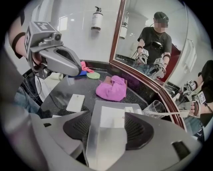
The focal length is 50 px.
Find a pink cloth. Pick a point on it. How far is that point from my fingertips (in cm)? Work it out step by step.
Where the fingertips would meet: pixel (104, 110), depth ≈ 10.7 cm
Pink cloth: pixel (112, 89), depth ≈ 24.5 cm
Ahead = object depth - fingertip depth = 24.5 - 10.7 = 13.8 cm
Right of the fingertips ≈ 3.4 cm
Down from the fingertips ≈ -4.1 cm
Total distance = √(ahead² + right² + down²) = √(13.8² + 3.4² + (-4.1)²) = 14.8 cm
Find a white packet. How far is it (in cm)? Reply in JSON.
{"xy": [112, 117], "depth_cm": 13.6}
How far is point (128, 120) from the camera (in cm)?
7.6
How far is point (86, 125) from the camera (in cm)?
7.9
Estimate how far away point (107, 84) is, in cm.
27.9
